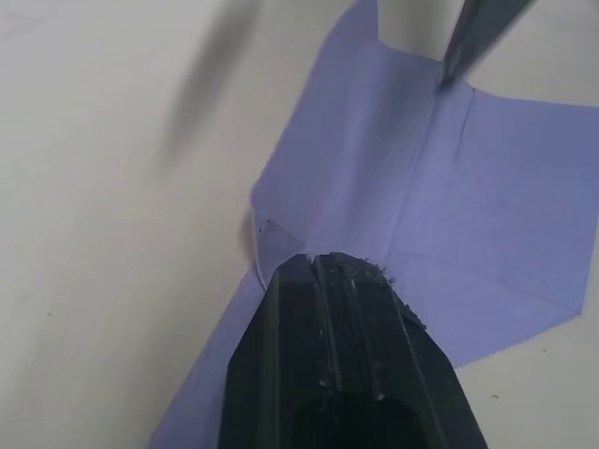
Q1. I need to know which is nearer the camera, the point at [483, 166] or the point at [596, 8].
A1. The point at [483, 166].

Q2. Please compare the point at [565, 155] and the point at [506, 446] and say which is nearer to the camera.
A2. The point at [506, 446].

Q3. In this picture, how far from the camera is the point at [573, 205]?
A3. 11.3 cm.

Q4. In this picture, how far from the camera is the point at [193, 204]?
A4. 11.6 cm.

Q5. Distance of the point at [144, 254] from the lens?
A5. 10.7 cm.

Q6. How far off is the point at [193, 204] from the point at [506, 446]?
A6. 9.1 cm.

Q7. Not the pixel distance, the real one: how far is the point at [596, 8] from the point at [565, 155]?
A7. 9.6 cm.

